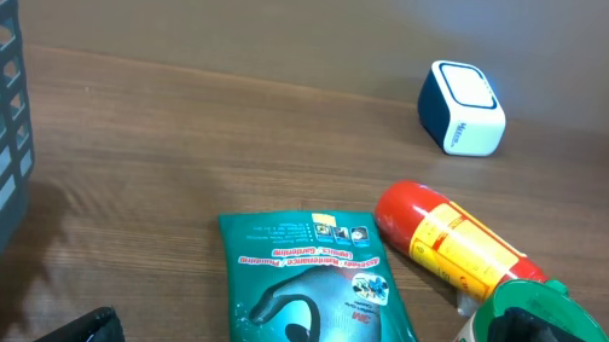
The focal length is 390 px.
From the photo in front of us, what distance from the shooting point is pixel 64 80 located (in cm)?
49.5

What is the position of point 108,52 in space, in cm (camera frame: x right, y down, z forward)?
(-28.1, -16.9, 57.3)

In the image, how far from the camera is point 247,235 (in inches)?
12.29

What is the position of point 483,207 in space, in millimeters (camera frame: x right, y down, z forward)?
(206, 42, 442)

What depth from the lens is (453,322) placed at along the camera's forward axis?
30.0 centimetres

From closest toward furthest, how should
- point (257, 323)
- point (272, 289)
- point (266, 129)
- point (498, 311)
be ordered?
point (498, 311) → point (257, 323) → point (272, 289) → point (266, 129)

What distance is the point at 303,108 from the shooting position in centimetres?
55.8

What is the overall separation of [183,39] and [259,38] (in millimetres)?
108

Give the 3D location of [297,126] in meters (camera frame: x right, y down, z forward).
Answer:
(-0.008, -0.057, 0.512)

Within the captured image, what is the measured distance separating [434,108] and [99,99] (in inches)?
16.95

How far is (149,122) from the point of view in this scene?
45.3 cm

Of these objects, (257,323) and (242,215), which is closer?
(257,323)

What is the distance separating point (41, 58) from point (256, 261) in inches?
17.55

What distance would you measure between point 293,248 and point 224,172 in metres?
0.133

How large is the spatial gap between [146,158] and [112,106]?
0.368 feet

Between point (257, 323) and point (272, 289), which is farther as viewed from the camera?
point (272, 289)

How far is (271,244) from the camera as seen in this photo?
30.9 centimetres

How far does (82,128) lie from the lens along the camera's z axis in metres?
0.419

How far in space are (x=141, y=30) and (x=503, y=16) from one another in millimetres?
522

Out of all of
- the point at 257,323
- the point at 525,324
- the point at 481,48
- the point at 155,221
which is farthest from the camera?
the point at 481,48

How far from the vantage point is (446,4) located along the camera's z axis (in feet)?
1.856

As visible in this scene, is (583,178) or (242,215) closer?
(242,215)

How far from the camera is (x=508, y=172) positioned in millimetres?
523
